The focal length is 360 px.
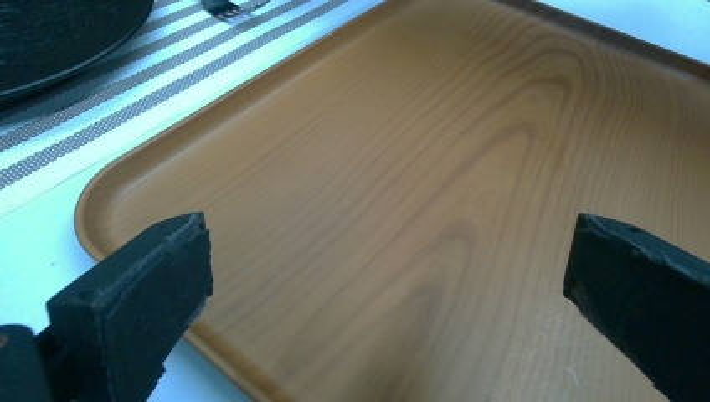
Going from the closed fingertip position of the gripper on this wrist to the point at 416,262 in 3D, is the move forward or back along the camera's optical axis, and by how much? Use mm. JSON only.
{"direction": "forward", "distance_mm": 47}

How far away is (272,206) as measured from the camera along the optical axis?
17.0 cm

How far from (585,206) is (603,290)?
0.139 meters

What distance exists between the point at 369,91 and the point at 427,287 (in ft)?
0.441

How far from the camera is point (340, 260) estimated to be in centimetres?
15.7

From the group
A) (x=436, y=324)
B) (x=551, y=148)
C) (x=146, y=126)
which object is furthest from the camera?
(x=551, y=148)

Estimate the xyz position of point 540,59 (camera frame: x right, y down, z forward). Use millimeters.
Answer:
(146, -112, 285)

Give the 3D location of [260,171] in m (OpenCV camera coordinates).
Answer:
(-0.047, -0.015, 0.182)

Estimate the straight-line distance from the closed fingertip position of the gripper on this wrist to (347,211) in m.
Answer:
0.061

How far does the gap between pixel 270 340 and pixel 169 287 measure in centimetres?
7.0

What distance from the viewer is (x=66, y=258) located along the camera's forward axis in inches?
5.76

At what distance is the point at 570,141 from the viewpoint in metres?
0.226

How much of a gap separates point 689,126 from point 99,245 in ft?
1.180

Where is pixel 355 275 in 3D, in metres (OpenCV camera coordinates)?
(0.000, 0.031, 0.153)

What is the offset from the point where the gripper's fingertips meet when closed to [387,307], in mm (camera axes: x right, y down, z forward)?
(3, 35, 33)

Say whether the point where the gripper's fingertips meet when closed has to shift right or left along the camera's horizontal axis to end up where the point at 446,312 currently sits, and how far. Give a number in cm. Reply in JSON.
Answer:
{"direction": "right", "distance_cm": 2.8}

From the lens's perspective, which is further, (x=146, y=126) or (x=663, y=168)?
(x=663, y=168)

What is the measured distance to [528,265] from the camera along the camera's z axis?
16.7 cm

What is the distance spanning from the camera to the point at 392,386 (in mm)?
129

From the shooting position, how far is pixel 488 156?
0.209 metres

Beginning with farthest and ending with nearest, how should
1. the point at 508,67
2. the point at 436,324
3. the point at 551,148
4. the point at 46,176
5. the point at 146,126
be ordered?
1. the point at 508,67
2. the point at 551,148
3. the point at 146,126
4. the point at 46,176
5. the point at 436,324

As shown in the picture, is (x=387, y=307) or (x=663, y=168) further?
(x=663, y=168)

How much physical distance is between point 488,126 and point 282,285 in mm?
158

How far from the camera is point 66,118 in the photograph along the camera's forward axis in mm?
193

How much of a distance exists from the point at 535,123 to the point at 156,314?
23.6cm

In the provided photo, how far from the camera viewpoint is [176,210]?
163 mm

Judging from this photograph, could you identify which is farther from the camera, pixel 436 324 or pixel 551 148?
pixel 551 148
